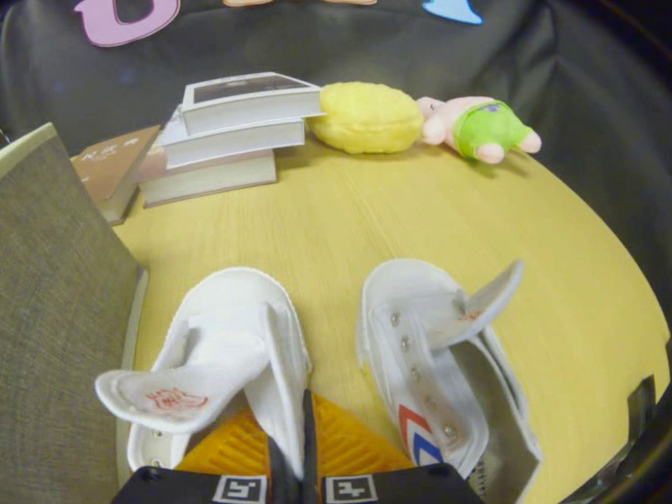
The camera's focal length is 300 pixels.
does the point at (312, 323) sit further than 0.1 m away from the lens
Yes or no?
yes
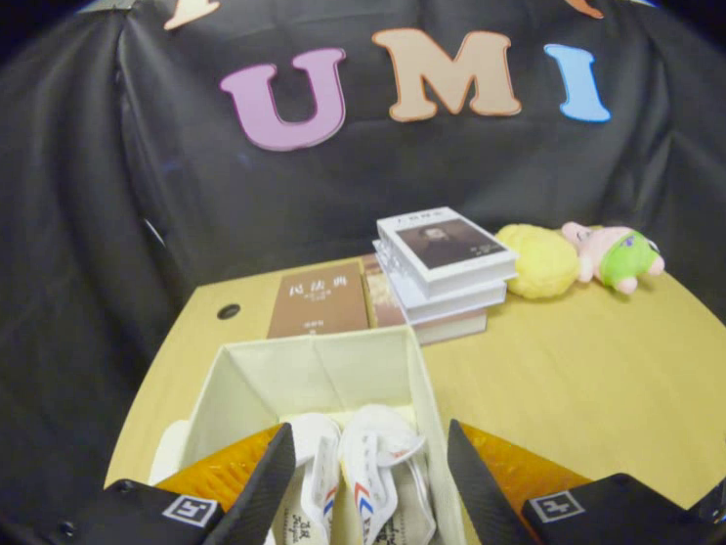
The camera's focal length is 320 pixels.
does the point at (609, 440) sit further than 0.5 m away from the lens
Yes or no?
no
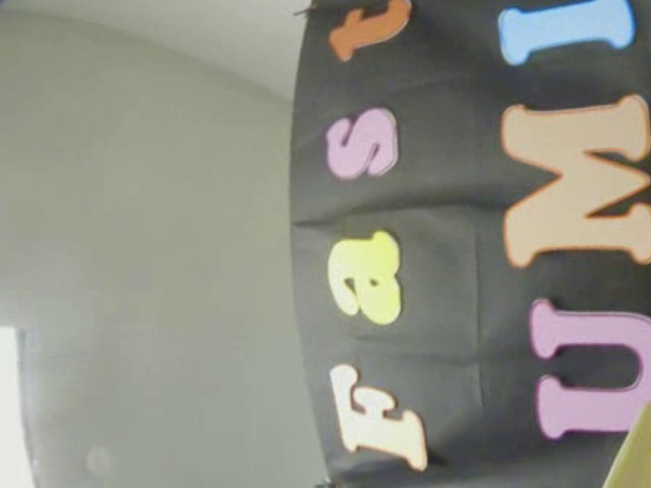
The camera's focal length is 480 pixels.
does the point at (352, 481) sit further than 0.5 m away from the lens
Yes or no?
yes
